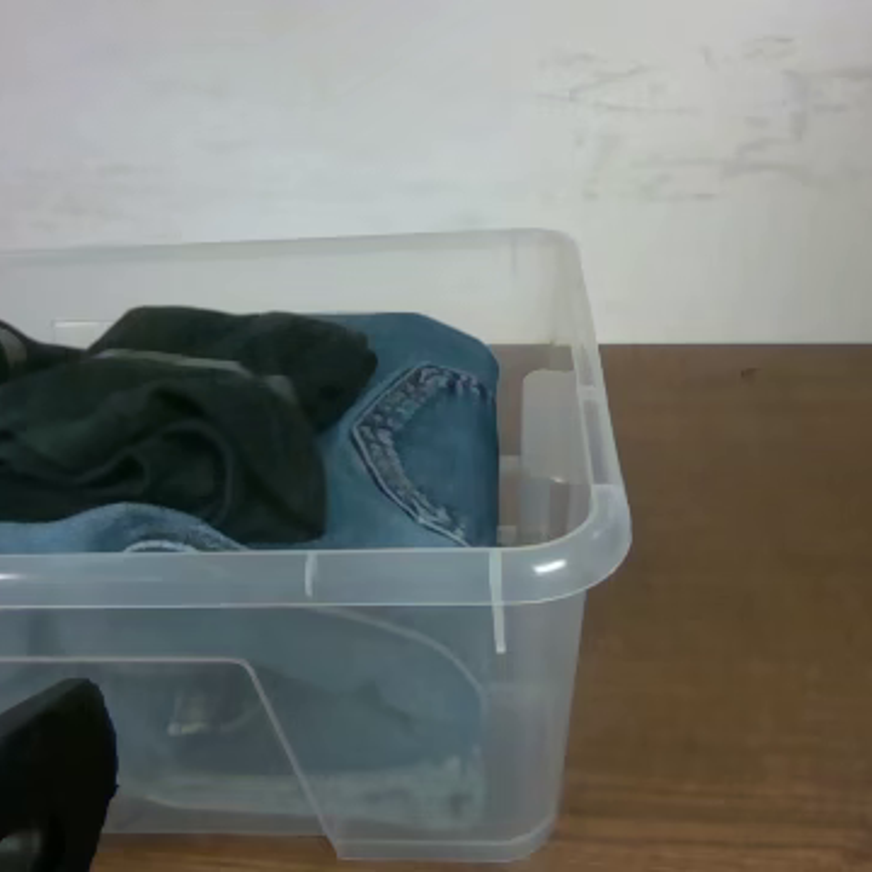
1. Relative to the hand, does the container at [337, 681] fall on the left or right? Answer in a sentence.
In this image, the container at [337, 681] sits on the gripper's left.
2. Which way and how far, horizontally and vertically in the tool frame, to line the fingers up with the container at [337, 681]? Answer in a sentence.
Aligning the claw with the container at [337, 681] in the end effector's frame takes 1.6 in to the left and 3.1 in down.
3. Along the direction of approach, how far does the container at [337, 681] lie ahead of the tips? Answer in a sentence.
In the pointing direction, the distance still to close between the jaws and the container at [337, 681] is 3.7 in.
